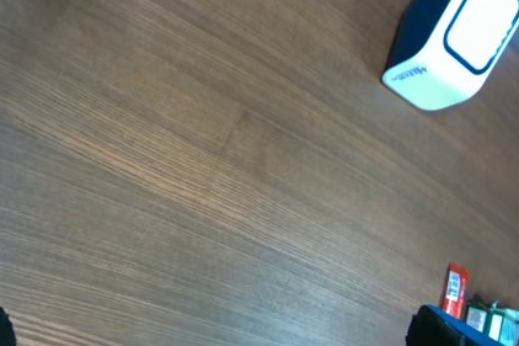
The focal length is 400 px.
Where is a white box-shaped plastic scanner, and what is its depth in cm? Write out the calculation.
Pixel: (463, 17)
Endpoints: (409, 6), (498, 59)
Size in the image = sqrt((498 - 409)**2 + (59 - 6)**2) = 104 px
Actual size ~ 10.3 cm
Distance from the camera = focal length * actual size / size in the image = 400 * 10.3 / 104 = 39.6 cm
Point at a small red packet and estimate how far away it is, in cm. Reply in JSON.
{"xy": [456, 280], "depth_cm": 48.1}
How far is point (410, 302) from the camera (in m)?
0.447
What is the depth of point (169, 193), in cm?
32.7
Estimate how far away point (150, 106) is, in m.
0.321
